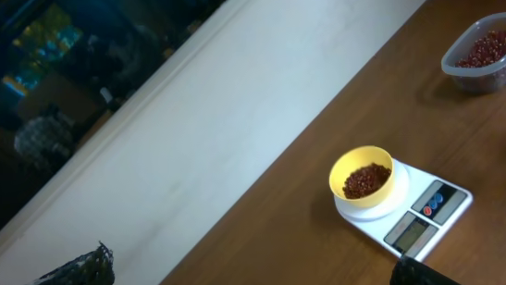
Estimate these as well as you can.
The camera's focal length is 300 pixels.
Operator: Any idea how wide the bowl at [362, 155] is? No need to be exact.
Robot: Approximately 4 inches.
Operator: Which lies at the greater depth: the scale or the bowl at [362, 155]?
Robot: The bowl.
